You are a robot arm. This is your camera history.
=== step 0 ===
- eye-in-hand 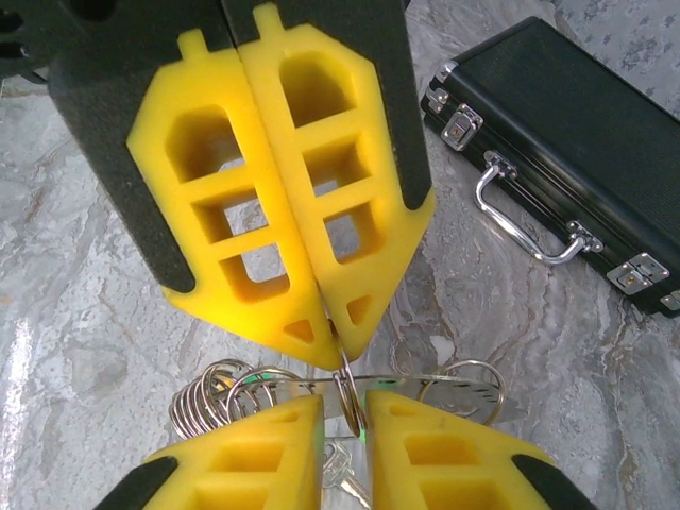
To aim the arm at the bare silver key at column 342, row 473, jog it 0.0 centimeters to the left and 14.3 centimeters down.
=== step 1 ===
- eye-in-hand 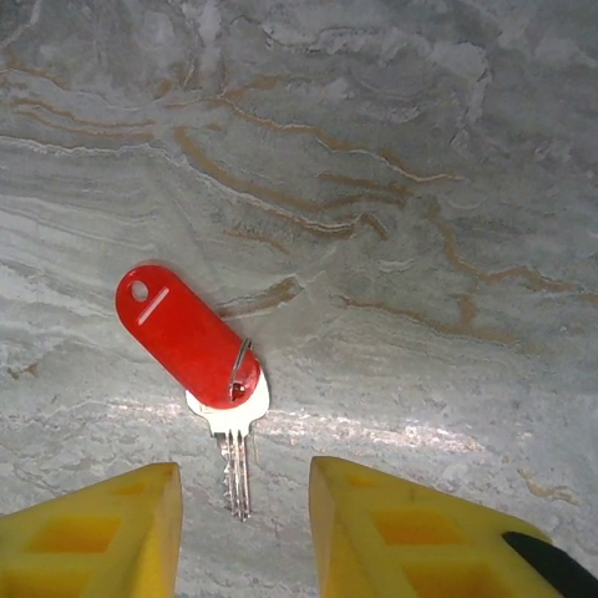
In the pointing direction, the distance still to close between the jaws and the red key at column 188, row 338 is 4.7 centimeters.
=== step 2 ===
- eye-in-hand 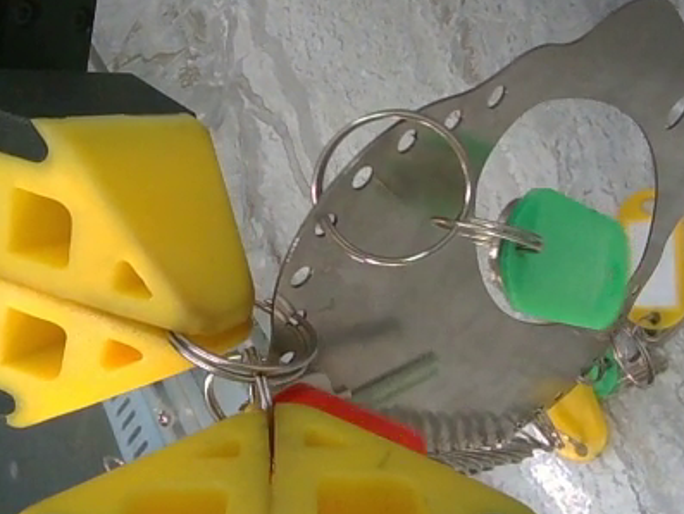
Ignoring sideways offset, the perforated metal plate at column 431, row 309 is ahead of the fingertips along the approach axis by 4.6 centimeters.
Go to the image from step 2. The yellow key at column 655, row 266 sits 23.1 centimeters from the camera.
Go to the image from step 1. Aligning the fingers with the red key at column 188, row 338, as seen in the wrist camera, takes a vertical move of 0.5 centimeters up.
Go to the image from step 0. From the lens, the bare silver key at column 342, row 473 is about 23.7 centimeters away.
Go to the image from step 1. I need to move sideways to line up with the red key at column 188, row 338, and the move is 1.5 centimeters to the left.
